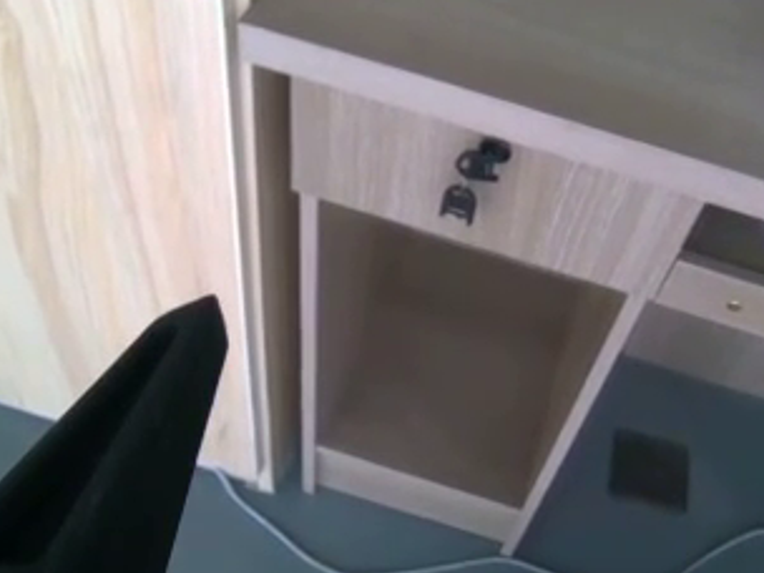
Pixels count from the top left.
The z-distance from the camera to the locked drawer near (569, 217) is 58.8 cm.
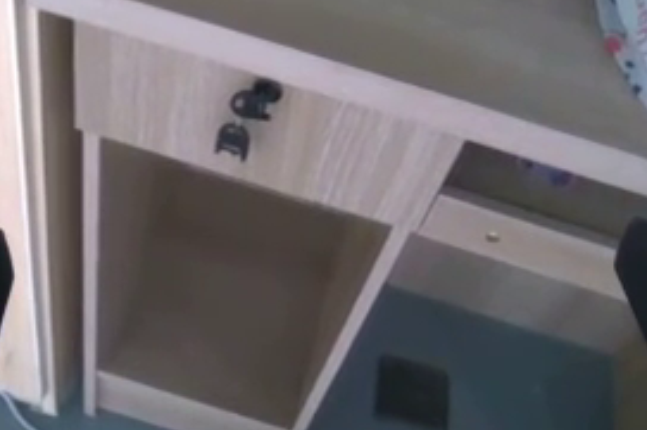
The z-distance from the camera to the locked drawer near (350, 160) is 59.2 cm.
